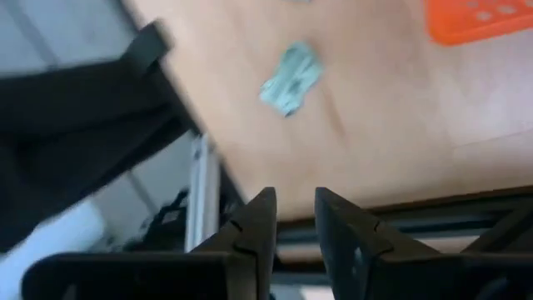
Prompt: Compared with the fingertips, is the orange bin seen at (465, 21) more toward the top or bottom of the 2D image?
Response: top

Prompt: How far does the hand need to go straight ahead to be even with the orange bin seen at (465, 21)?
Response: 0.026 metres

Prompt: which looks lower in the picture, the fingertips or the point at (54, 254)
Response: the point at (54, 254)

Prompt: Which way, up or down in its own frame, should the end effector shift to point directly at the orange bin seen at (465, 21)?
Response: up

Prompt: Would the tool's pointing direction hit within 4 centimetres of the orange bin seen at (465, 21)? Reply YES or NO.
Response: NO

